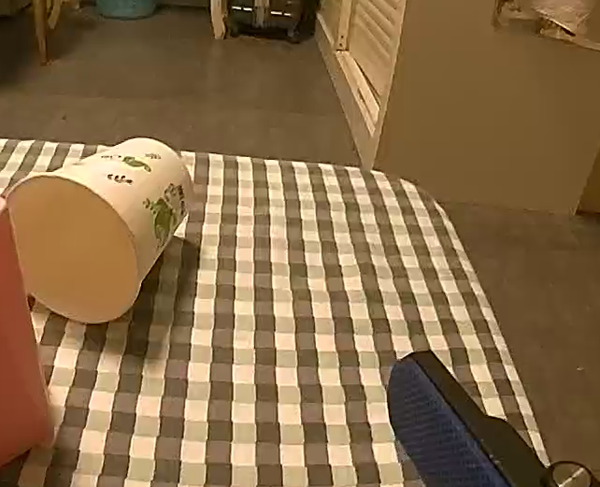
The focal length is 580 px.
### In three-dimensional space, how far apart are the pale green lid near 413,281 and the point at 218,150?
pale green lid not found

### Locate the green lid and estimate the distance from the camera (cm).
not found

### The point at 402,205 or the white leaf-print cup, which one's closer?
the white leaf-print cup

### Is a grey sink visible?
no

